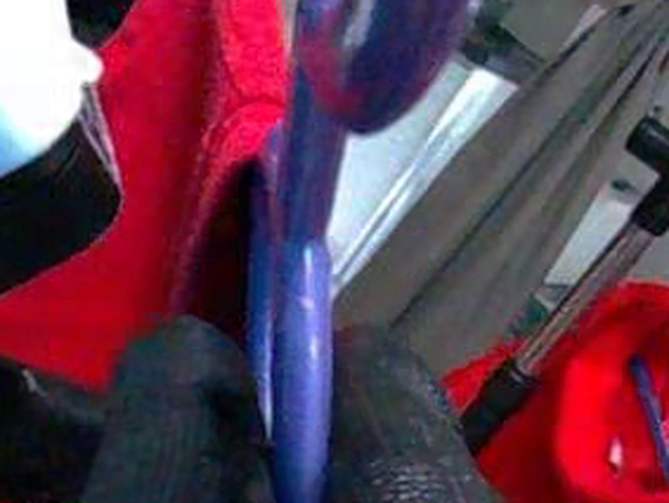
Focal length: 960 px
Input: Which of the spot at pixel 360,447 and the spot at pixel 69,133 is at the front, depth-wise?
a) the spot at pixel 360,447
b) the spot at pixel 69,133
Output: a)
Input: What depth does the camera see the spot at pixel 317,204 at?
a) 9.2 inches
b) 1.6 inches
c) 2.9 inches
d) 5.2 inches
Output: c)
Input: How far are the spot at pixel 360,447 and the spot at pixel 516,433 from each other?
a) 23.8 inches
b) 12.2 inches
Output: a)
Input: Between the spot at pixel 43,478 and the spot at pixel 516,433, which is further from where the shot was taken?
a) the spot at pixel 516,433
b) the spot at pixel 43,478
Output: a)
